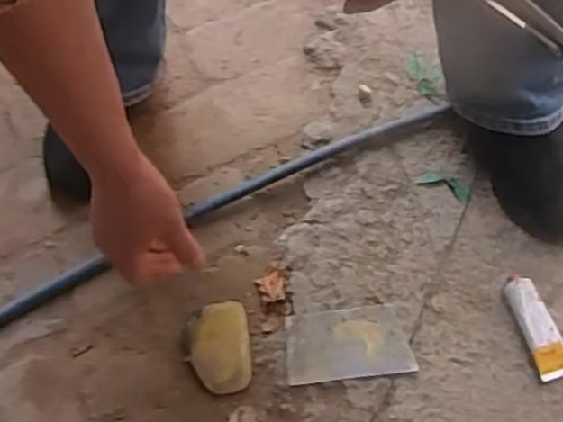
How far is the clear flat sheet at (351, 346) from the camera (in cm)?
66.4
